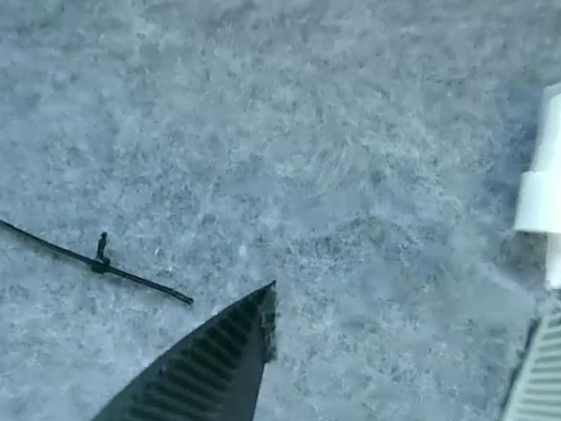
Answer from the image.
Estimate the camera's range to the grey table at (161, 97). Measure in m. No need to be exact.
0.17 m.

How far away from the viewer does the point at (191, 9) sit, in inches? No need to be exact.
7 in.

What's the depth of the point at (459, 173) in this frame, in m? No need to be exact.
0.15 m.

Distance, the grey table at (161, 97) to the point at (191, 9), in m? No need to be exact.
0.03 m.

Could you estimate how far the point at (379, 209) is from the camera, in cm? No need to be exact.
15 cm.

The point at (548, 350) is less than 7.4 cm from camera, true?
No.

